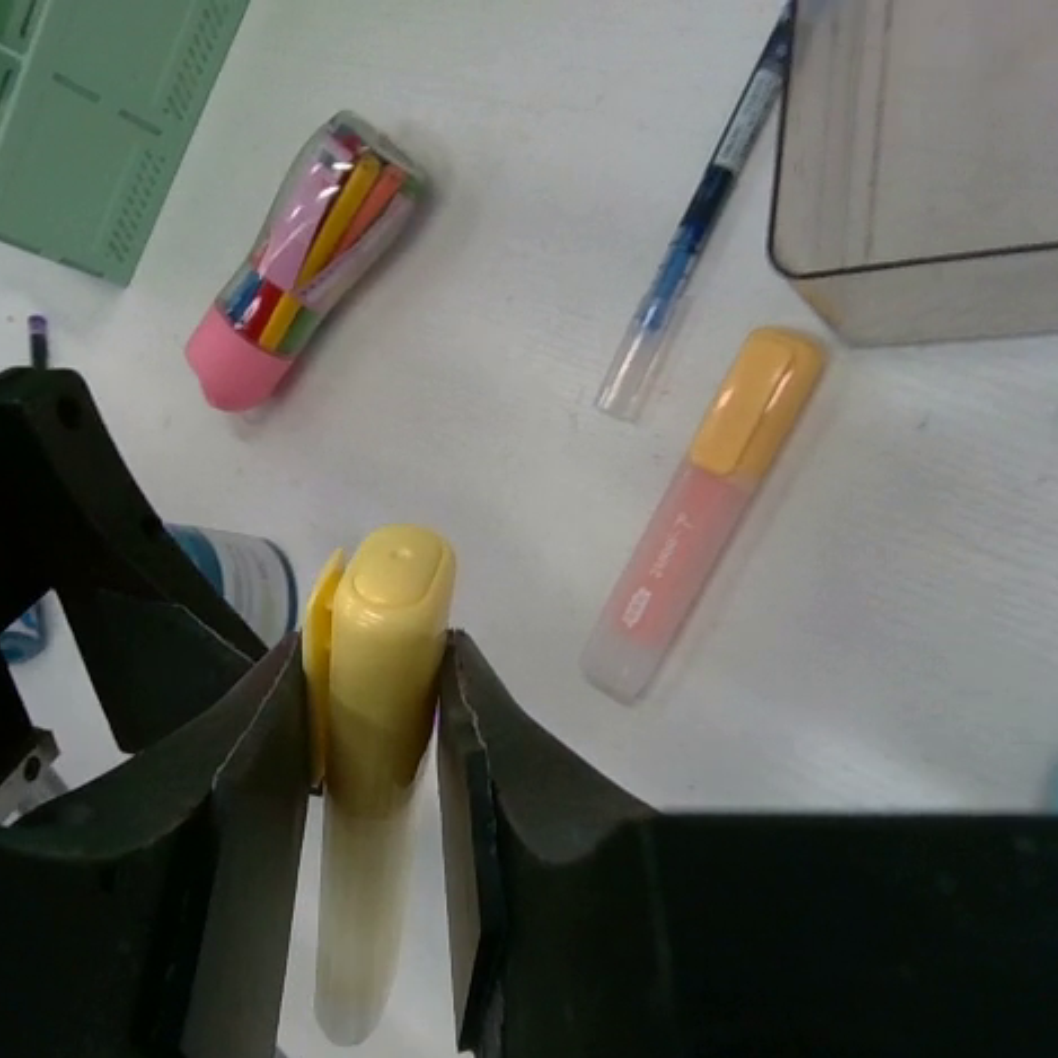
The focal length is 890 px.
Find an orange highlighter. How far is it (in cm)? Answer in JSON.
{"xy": [698, 515], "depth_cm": 26.4}
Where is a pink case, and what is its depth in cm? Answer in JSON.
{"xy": [303, 260], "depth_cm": 35.0}
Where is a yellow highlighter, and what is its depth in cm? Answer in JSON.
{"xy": [377, 655], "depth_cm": 11.2}
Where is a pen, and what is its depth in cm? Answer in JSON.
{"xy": [698, 215], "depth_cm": 28.0}
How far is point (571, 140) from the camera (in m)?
0.321
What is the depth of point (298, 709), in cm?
12.4
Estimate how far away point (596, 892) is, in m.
0.041
